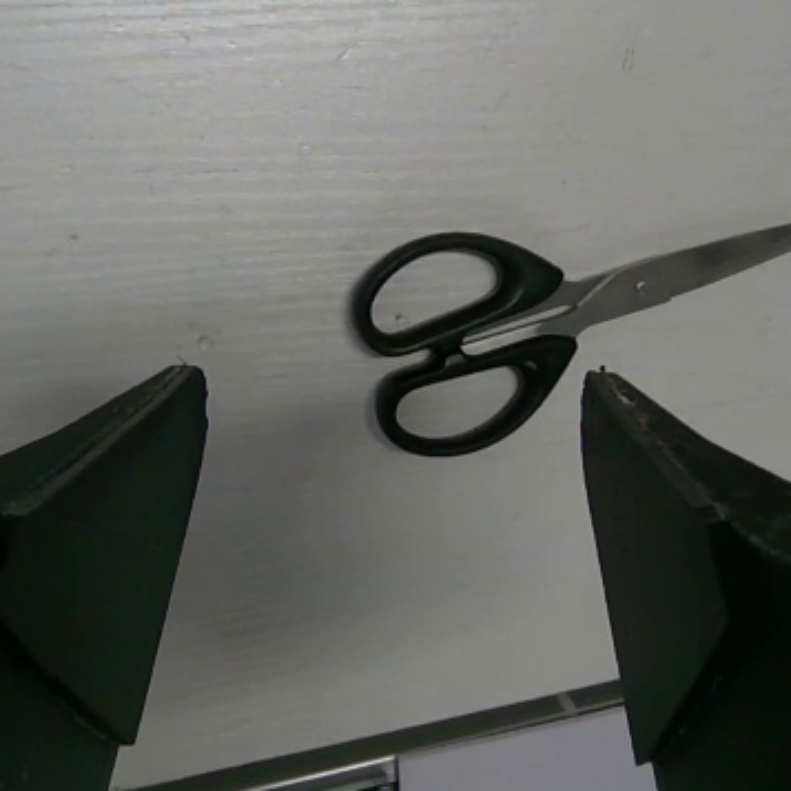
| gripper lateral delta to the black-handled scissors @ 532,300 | right 4 centimeters |
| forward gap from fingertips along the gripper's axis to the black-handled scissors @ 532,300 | 8 centimeters |
